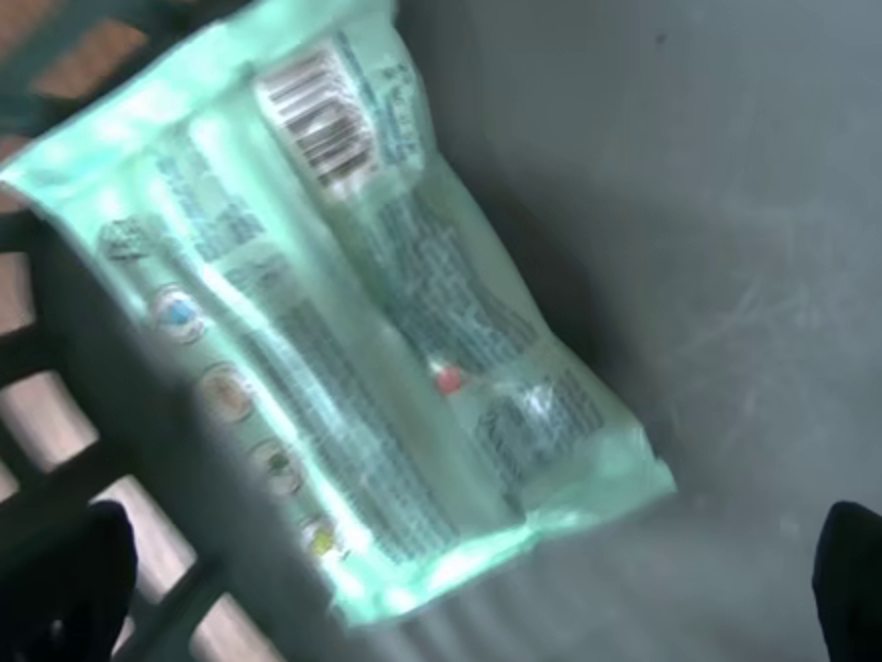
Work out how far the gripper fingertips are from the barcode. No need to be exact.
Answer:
8cm
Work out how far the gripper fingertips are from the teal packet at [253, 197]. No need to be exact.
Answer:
7cm
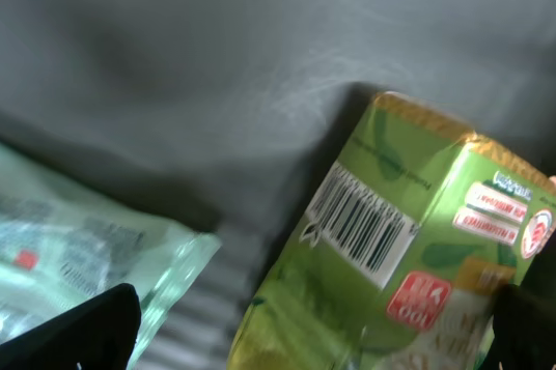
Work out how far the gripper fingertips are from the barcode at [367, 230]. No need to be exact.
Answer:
3cm
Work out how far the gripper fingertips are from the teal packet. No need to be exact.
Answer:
7cm
